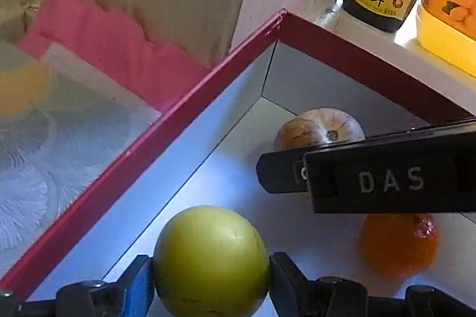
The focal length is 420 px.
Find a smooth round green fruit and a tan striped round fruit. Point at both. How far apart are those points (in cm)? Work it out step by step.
Smooth round green fruit: at (212, 266), depth: about 12.7 cm
Tan striped round fruit: at (316, 126), depth: about 18.4 cm
Gap across the image: about 6.7 cm
Depth gap = 18.4 - 12.7 = 5.7 cm
Distance = sqrt(gap across the image^2 + depth gap^2) = sqrt(6.7^2 + 5.7^2) = 8.8 cm
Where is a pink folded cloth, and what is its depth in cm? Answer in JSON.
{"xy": [107, 39], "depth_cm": 26.8}
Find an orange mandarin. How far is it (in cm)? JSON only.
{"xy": [396, 245], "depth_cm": 18.3}
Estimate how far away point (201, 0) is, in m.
0.236
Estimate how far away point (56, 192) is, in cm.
20.3
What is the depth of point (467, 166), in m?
0.082
